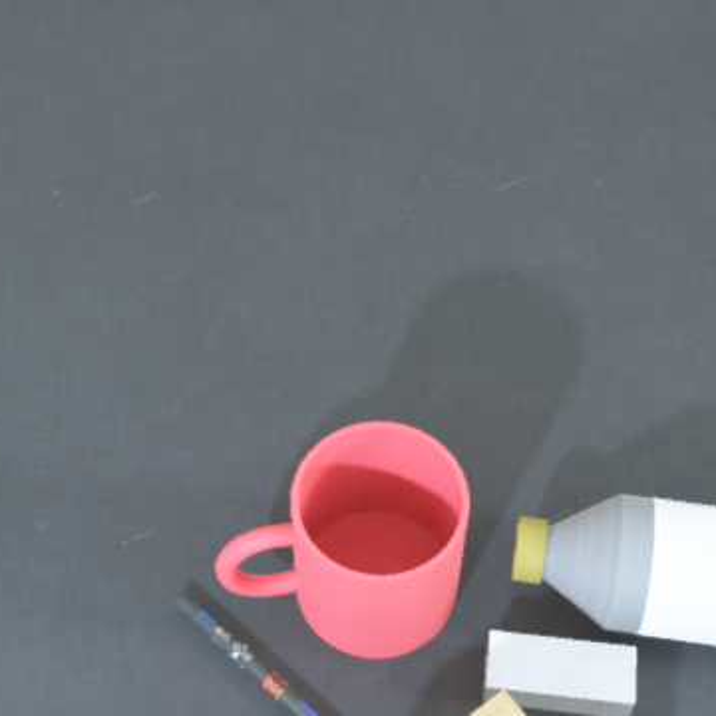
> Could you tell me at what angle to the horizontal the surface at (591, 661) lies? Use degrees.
About 0°.
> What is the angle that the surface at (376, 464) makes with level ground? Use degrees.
About 90°.
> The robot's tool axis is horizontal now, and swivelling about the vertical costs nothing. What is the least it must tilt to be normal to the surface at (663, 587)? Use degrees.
About 49°.
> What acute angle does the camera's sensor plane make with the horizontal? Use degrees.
About 31°.
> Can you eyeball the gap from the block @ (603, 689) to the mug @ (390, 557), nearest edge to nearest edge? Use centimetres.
About 2.3 centimetres.
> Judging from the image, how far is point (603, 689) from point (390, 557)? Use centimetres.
About 12.1 centimetres.
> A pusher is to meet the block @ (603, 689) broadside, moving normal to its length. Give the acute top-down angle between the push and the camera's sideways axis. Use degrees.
About 84°.
